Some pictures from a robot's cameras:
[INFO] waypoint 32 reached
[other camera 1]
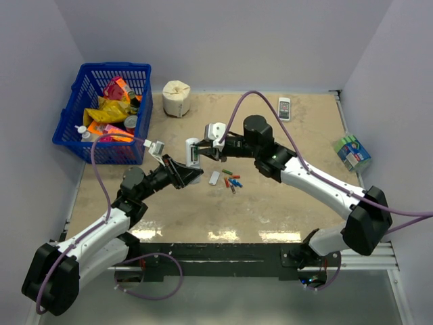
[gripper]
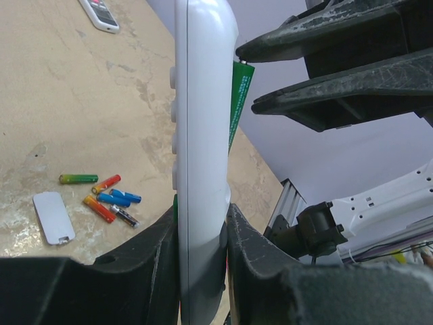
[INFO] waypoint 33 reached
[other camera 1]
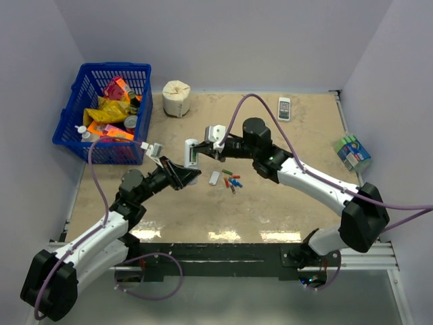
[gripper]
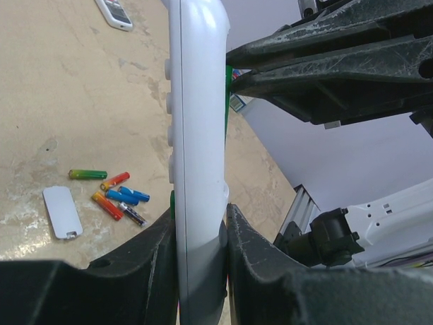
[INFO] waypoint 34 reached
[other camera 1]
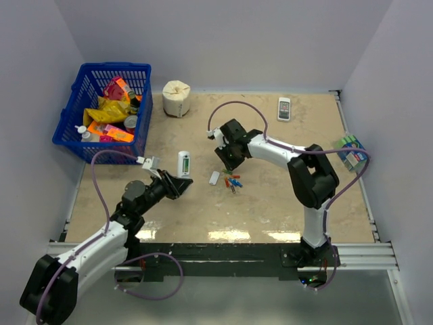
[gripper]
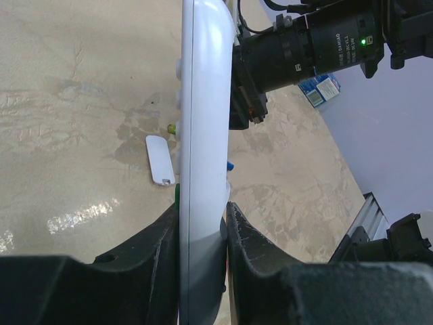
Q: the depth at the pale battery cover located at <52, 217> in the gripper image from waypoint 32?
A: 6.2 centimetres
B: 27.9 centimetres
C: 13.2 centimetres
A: B
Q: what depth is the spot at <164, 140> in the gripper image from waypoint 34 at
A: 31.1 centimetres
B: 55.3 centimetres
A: A
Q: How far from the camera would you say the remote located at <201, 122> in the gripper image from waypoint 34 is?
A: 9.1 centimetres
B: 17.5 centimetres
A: A
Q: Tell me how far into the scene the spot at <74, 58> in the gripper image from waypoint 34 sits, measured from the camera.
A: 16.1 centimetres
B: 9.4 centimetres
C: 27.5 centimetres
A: C
